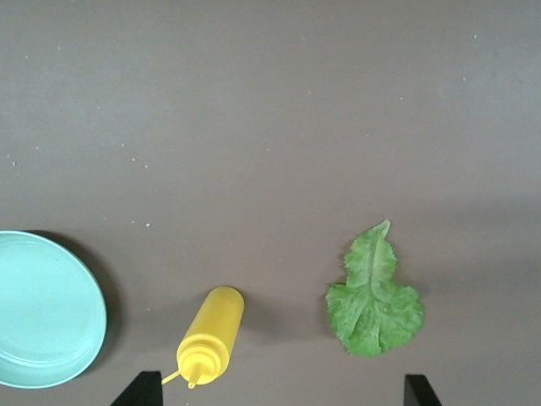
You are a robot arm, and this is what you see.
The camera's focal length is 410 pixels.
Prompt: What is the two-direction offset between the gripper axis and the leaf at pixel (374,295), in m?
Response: right 0.085, down 0.054

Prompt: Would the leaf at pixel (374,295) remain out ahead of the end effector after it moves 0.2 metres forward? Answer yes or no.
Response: Yes.

